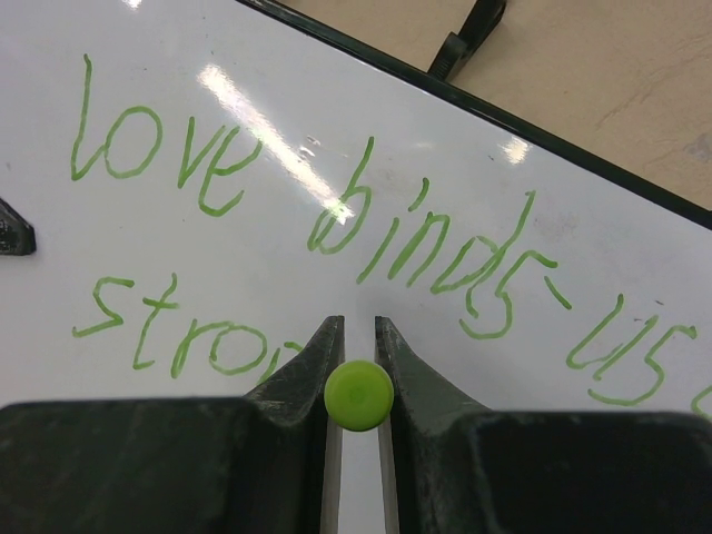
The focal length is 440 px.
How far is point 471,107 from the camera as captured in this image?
160 millimetres

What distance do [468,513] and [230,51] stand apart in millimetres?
177

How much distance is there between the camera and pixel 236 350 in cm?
19.2

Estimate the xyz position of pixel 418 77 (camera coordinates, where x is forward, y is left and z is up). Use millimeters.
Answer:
(160, -20, 72)

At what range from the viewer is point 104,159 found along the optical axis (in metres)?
0.179

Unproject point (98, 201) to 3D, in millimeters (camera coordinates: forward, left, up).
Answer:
(184, 113, 31)

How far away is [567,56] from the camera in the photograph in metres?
0.289

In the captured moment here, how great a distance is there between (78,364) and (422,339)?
159 mm

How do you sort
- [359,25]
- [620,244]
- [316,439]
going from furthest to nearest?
[359,25] > [620,244] > [316,439]

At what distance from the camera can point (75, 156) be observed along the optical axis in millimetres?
180

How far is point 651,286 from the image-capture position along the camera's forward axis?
17.0 cm

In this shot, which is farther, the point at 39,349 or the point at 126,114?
the point at 39,349

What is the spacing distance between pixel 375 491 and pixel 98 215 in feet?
0.566

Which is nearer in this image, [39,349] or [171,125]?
[171,125]

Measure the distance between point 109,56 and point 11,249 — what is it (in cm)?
9.3

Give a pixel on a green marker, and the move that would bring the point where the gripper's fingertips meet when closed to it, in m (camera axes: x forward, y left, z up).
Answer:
(357,394), offset (-0.064, 0.000, -0.006)

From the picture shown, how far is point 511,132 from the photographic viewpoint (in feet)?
0.529

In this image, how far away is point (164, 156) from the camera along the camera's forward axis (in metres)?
0.177
